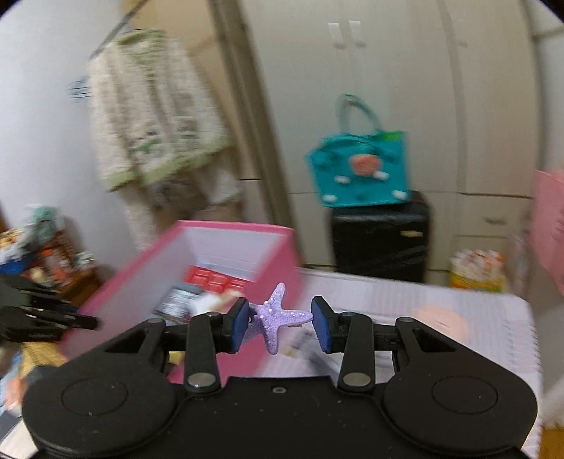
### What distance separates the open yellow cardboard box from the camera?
No open yellow cardboard box visible.

### Estimate how far pixel [415, 270] lies from pixel [89, 279] in the physical scene.
About 134.7 cm.

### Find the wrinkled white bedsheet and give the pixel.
Not in this picture.

### Which is further off, the pink box seen at [148, 279] or pixel [76, 180]?
Pixel [76, 180].

### Is pixel [470, 208] less than 50 cm out from the lens?
Nope.

### Can you tell how far the purple starfish is from the camera?
About 14.1 cm.

